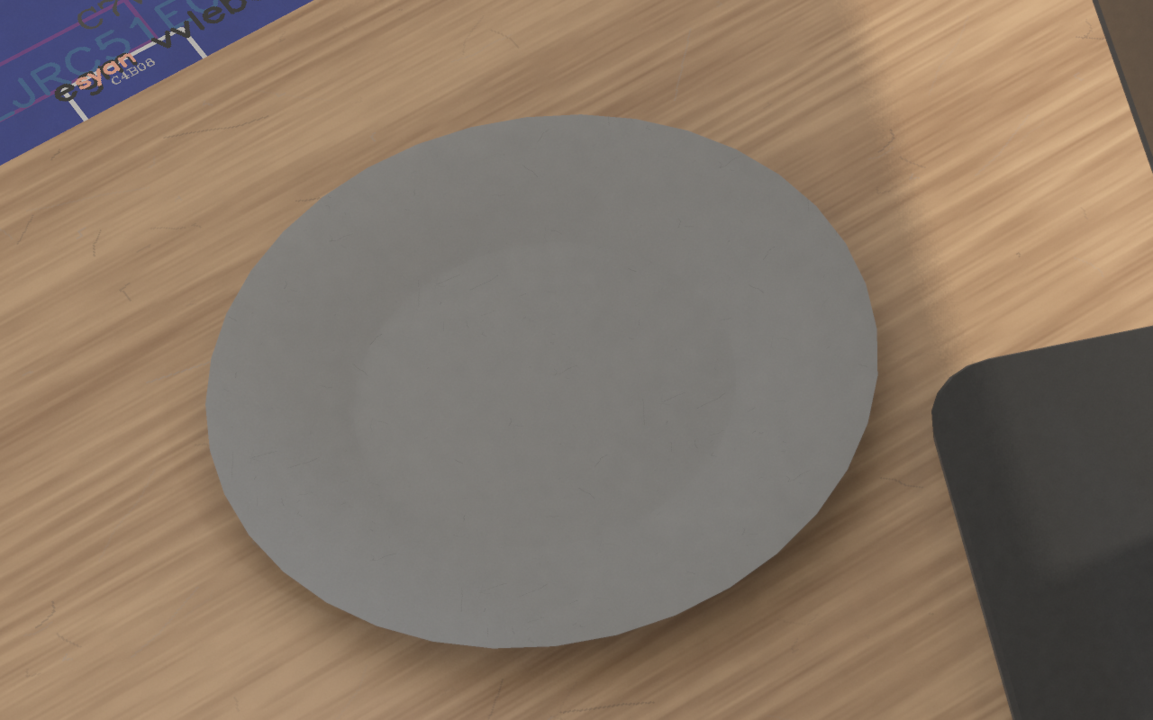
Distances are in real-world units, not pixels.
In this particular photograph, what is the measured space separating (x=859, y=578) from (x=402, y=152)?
253 millimetres

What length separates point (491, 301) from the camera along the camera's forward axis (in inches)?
54.26

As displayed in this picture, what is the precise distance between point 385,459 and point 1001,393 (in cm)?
21.7

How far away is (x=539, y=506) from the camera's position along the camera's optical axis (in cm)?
131.8

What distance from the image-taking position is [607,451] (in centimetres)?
133.0

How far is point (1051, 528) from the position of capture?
4.198 feet

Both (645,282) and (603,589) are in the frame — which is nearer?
(603,589)

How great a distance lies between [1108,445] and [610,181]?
0.717 ft

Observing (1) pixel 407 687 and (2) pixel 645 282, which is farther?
(2) pixel 645 282

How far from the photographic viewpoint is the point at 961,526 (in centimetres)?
128.7

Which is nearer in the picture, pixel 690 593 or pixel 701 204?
pixel 690 593

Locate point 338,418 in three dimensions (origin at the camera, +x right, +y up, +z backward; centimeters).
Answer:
(-8.5, -2.1, -135.0)

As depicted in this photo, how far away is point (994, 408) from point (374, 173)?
25.4 centimetres

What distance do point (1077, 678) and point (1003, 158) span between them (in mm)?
237

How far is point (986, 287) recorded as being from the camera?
1360 mm

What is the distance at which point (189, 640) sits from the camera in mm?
1305

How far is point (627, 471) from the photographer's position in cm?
132.3

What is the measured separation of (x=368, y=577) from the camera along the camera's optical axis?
51.01 inches

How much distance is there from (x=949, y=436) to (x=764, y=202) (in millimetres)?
124

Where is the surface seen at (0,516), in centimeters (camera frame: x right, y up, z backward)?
(-20.5, -5.6, -134.8)

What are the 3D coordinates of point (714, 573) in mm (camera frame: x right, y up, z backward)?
(47, -72, -1277)
